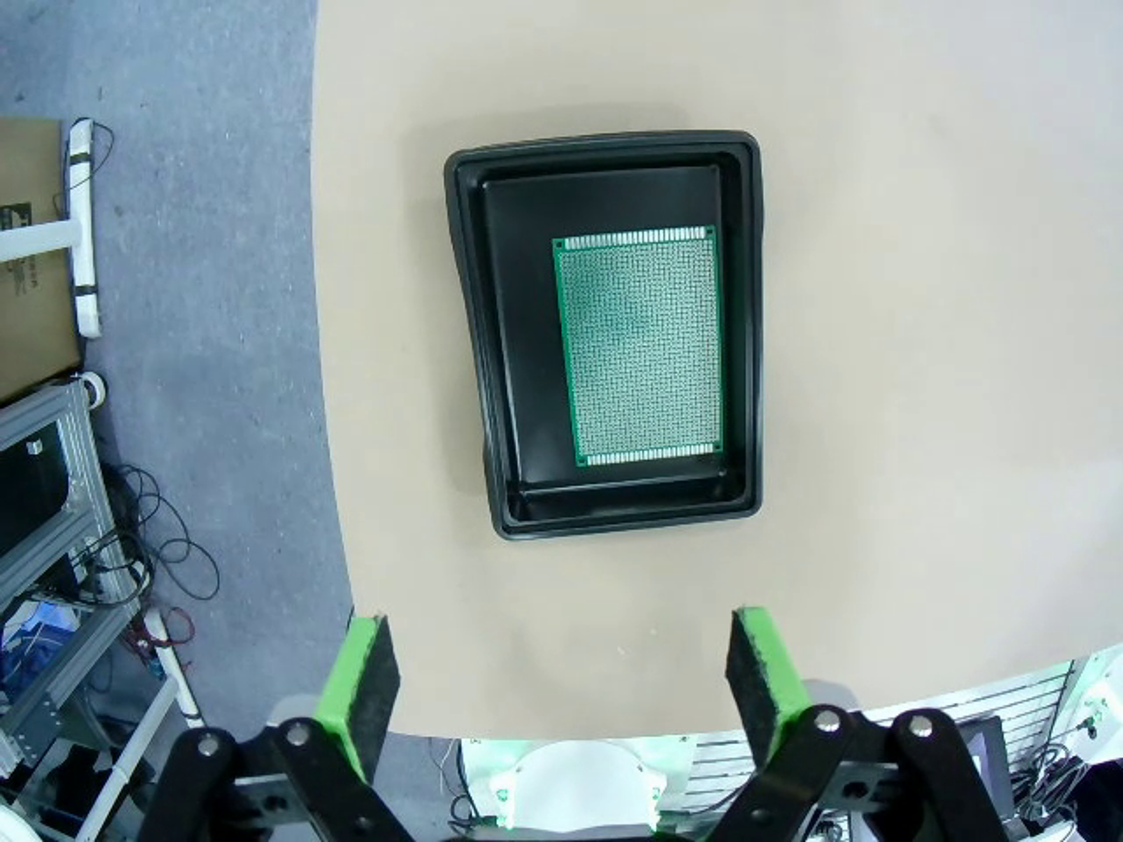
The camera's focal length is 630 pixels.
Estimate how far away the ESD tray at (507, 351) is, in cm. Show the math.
Actual size ~ 13.1 cm
Edge pixels: (473, 345), (761, 319)
Apparent size = sqrt((761 - 473)**2 + (345 - 319)**2) = 289 px
Depth = focal length * actual size / apparent size = 630 * 13.1 / 289 = 28.6 cm
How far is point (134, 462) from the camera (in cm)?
125.7
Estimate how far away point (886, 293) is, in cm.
30.7
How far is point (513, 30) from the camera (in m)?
0.258
